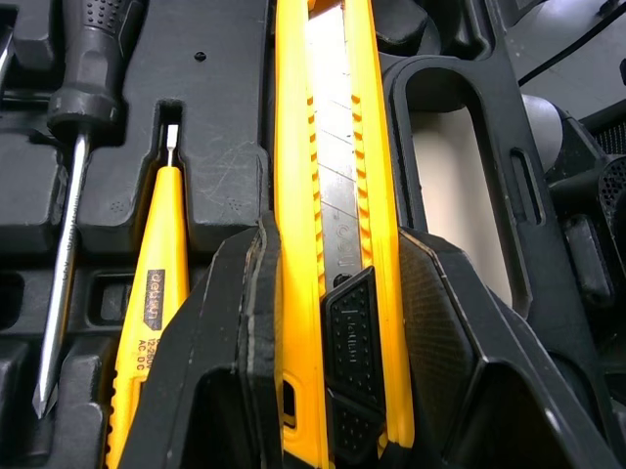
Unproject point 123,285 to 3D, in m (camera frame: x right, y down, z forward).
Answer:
(-0.058, 0.016, 0.116)

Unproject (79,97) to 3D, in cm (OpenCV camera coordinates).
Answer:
(-7.3, -4.3, 11.9)

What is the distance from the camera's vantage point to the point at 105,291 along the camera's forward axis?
0.376ft

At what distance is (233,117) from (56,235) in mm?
65

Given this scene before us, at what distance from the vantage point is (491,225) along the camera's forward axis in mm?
148

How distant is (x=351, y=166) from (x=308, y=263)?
3.0 cm

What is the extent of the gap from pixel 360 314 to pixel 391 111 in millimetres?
77

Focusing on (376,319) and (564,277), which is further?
(564,277)

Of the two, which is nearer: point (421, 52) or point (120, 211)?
point (120, 211)

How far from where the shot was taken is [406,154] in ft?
0.418

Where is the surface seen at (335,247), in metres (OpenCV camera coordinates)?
(0.006, 0.003, 0.098)

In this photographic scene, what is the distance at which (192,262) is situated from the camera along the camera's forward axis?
121 mm

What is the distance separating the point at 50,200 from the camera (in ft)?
0.354

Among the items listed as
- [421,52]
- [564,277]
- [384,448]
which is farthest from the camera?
[421,52]

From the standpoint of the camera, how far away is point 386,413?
0.279ft

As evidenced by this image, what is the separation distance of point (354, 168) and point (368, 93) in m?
0.023

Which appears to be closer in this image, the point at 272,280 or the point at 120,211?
the point at 272,280

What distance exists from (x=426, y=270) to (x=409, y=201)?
5.0cm

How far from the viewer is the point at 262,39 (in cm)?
14.4

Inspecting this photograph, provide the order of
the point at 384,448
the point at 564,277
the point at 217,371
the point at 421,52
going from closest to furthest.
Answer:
the point at 217,371
the point at 384,448
the point at 564,277
the point at 421,52

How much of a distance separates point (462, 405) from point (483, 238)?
0.325 ft

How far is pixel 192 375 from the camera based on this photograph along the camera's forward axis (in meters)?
0.054

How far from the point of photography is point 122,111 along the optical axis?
126mm
